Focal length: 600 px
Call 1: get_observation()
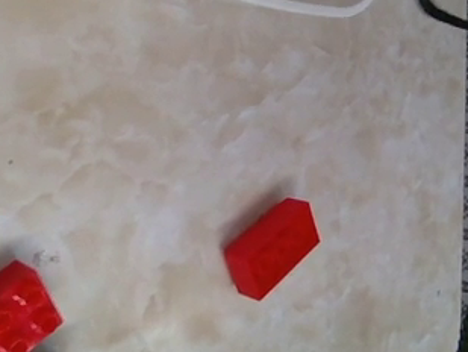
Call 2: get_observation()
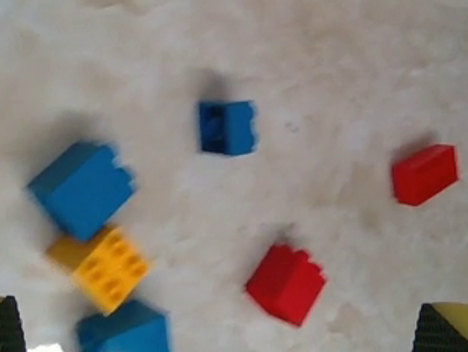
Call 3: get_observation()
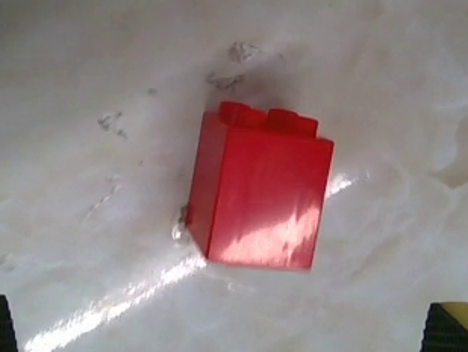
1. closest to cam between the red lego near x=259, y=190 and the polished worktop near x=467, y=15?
the red lego
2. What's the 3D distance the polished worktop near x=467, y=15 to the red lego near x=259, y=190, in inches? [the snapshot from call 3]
4.0 inches
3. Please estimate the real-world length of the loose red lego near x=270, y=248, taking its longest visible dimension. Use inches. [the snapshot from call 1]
2.7 inches
